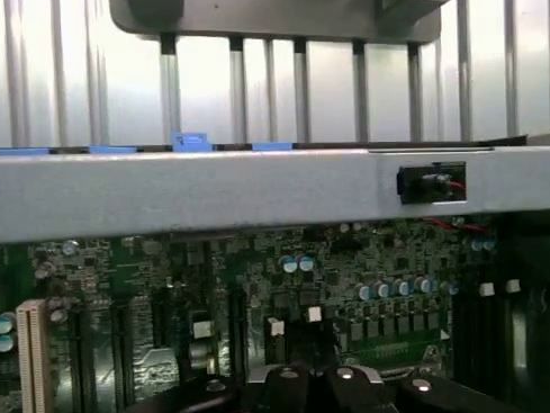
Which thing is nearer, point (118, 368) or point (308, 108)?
point (118, 368)

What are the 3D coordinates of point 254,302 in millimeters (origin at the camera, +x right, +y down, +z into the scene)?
(-11, 54, 250)

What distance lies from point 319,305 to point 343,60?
154 mm

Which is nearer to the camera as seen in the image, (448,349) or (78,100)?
(78,100)

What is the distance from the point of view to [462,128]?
11.97 inches

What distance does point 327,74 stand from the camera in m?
0.28

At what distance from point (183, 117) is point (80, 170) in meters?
0.18

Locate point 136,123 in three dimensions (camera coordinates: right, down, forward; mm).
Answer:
(-78, -47, 251)

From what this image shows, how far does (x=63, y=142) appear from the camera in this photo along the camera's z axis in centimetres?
24.2

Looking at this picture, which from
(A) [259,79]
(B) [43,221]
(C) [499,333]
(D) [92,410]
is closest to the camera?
(B) [43,221]

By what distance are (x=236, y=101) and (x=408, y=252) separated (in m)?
0.14

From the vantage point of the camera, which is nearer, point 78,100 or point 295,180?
point 295,180

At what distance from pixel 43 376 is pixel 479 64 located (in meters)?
0.33

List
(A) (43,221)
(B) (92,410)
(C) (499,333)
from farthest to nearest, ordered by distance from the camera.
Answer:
(C) (499,333), (B) (92,410), (A) (43,221)

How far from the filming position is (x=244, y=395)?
0.343ft

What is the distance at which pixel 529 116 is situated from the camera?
317 millimetres

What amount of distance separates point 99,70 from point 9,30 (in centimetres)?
4.8

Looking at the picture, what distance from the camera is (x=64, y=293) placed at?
0.745ft

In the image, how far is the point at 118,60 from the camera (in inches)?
9.77

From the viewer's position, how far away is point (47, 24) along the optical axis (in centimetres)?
23.9

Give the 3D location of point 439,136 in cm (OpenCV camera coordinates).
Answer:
(11.3, -4.8, 29.9)

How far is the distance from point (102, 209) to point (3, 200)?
0.02 meters

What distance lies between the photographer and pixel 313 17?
270 mm
